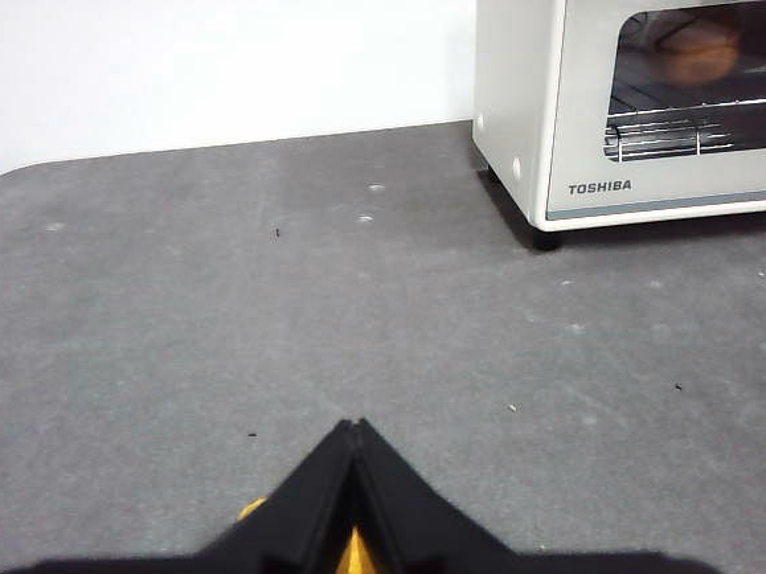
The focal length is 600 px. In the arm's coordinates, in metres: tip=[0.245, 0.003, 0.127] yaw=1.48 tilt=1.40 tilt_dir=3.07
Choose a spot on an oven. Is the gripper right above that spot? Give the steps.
Oven: pixel (621, 106)
Where the gripper would land: below the picture
Offset right in the picture ≈ 0.162 m
Offset up in the picture ≈ 0.292 m
Picture right, in the arm's axes = (cos(yaw), sin(yaw)) = (cos(1.48), sin(1.48)) = (0.091, 0.996)
Picture up, in the arm's axes = (-sin(yaw), cos(yaw)) = (-0.996, 0.091)
Move = offset right * picture right + offset up * picture up = 0.162 * (0.091, 0.996) + 0.292 * (-0.996, 0.091) = (-0.276, 0.188) m
Target = tip + move = (0.245, 0.003) + (-0.276, 0.188) = (-0.031, 0.191) m
Length of the move = sqrt((-0.276)^2 + 0.188^2) = 0.334 m
Lined up (within 0.02 m)? 0.334 >= 0.02, so no
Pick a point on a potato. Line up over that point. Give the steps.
Potato: pixel (699, 56)
Where the gripper would land: below the picture
Offset right in the picture ≈ 0.205 m
Offset up in the picture ≈ 0.293 m
Picture right, in the arm's axes = (cos(yaw), sin(yaw)) = (cos(1.48), sin(1.48)) = (0.091, 0.996)
Picture up, in the arm's axes = (-sin(yaw), cos(yaw)) = (-0.996, 0.091)
Move = offset right * picture right + offset up * picture up = 0.205 * (0.091, 0.996) + 0.293 * (-0.996, 0.091) = (-0.273, 0.231) m
Target = tip + move = (0.245, 0.003) + (-0.273, 0.231) = (-0.028, 0.234) m
Length of the move = sqrt((-0.273)^2 + 0.231^2) = 0.358 m
Lined up to begin with (within 0.02 m)? 0.358 >= 0.02, so no
